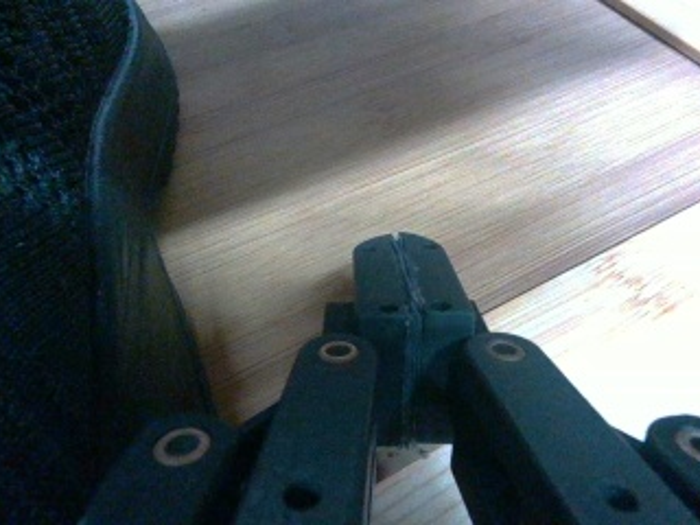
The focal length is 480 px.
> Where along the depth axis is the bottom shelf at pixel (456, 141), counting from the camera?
roughly 6 in
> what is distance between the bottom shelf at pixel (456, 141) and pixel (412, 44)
roughly 2 in
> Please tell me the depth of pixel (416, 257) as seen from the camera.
roughly 4 in
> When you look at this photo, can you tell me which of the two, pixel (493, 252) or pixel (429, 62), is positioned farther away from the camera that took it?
pixel (429, 62)
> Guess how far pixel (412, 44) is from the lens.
roughly 7 in
